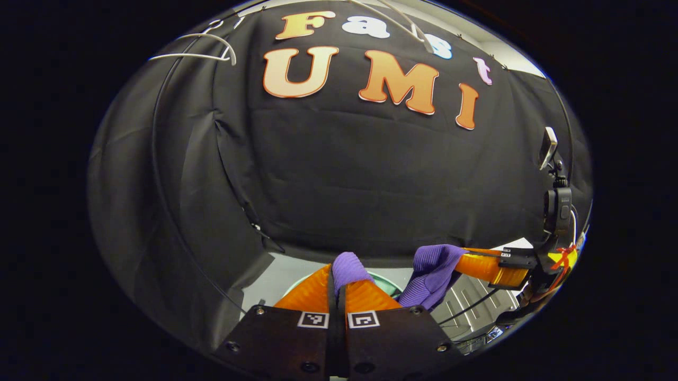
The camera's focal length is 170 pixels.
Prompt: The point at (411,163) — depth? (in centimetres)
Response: 68.8 centimetres

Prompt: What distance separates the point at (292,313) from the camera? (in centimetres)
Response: 6.7 centimetres

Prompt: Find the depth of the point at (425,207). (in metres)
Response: 0.795 metres

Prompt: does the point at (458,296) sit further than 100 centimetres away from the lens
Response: nope

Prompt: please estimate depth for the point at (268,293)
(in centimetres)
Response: 72.5 centimetres

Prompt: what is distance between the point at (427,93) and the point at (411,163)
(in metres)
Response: 0.375 metres

